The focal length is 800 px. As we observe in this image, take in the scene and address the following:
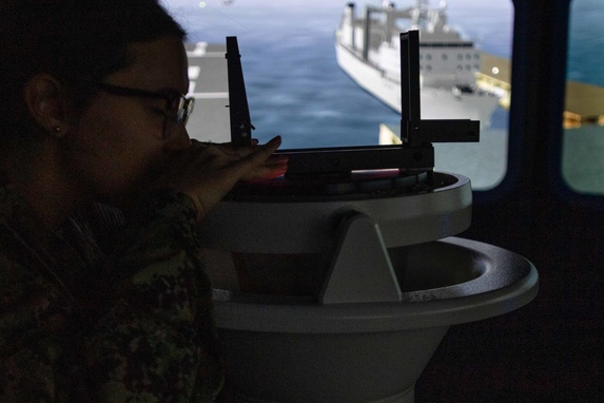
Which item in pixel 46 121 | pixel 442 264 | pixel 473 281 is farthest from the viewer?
pixel 442 264

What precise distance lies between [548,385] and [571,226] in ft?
2.32

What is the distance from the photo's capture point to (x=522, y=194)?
3.47 meters

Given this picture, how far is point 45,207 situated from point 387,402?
668 millimetres

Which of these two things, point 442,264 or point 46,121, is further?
point 442,264

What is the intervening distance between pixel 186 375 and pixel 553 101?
2.80 m

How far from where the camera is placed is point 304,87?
3.48m

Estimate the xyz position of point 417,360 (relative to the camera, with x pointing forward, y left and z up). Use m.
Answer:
(1.36, -0.20, -0.27)

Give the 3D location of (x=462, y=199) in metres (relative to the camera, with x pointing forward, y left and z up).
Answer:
(1.31, -0.26, 0.00)

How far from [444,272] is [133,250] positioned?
78cm

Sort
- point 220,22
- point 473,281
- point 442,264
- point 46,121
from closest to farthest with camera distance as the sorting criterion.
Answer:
point 46,121
point 473,281
point 442,264
point 220,22

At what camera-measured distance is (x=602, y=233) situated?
350 centimetres

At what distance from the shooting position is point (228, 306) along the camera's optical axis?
45.4 inches

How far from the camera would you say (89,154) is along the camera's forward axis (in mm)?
1088

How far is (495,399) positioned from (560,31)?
154 centimetres

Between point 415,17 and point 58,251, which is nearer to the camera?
point 58,251

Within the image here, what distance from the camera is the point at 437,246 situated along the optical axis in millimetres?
1604

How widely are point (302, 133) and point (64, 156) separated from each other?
2402 millimetres

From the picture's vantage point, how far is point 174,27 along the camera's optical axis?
1.14 metres

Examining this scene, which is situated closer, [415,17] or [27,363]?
[27,363]

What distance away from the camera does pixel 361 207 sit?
1.17 m

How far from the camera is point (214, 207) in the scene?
3.99ft

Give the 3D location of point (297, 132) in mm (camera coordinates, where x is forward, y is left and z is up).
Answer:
(3471, 18, 298)
